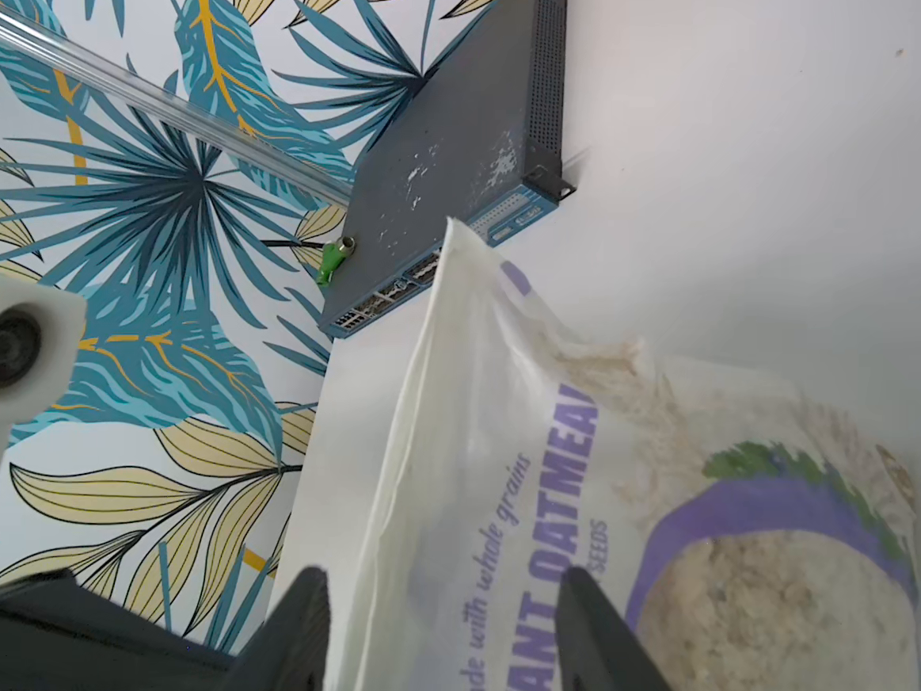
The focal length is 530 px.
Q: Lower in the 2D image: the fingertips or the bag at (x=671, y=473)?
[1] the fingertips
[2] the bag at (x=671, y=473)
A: 1
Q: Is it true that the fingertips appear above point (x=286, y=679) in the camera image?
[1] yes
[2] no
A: 1
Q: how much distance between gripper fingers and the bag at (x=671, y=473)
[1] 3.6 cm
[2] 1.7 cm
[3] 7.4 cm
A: 3
